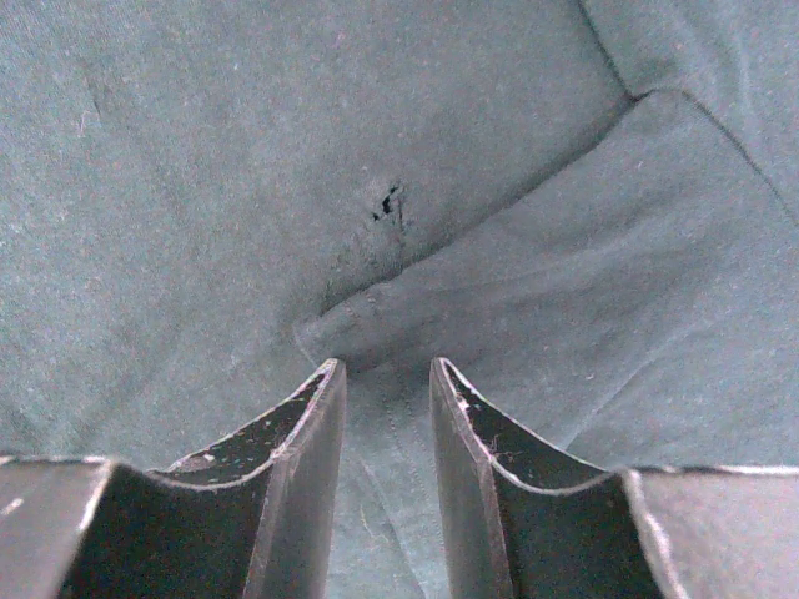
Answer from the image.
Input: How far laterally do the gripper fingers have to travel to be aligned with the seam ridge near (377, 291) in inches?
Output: Looks like 0.1 inches to the left.
